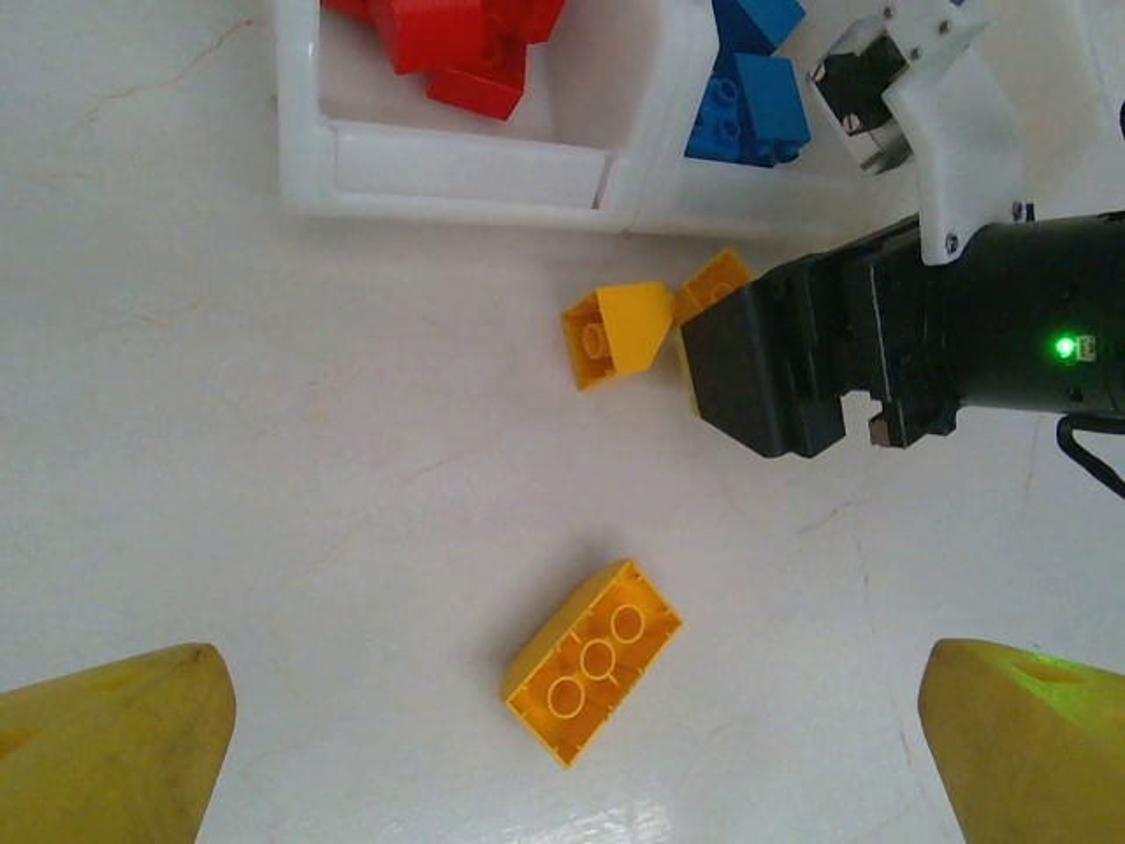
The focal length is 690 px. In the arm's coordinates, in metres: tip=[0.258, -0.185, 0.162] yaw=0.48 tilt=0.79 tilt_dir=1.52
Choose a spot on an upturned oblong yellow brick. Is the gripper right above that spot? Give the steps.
Upturned oblong yellow brick: pixel (593, 660)
Spot straight below the gripper: (372, 618)
Offset right in the picture ≈ 0.071 m
Offset up in the picture ≈ -0.015 m
Picture right, in the arm's axes = (cos(yaw), sin(yaw)) = (cos(0.48), sin(0.48)) = (0.887, 0.462)
Picture up, in the arm's axes = (-sin(yaw), cos(yaw)) = (-0.462, 0.887)
Move = offset right · picture right + offset up · picture up = 0.071 · (0.887, 0.462) + (-0.015) · (-0.462, 0.887) = (0.070, 0.019) m
Goal = tip + move = (0.258, -0.185) + (0.070, 0.019) = (0.328, -0.166) m
Length of the move = √(0.070² + 0.019²) = 0.073 m
Lined up (within 0.02 m)? 0.073 ≥ 0.02, so no
